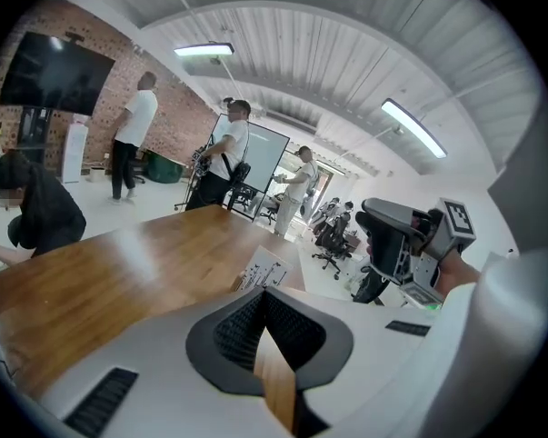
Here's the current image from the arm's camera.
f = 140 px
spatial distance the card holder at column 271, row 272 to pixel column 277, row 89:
123.4 in
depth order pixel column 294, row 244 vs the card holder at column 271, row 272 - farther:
pixel column 294, row 244
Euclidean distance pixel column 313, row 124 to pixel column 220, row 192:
137.5 in
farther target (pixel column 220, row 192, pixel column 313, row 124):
pixel column 313, row 124
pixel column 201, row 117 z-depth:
120.5 in
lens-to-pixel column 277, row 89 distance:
80.0 in
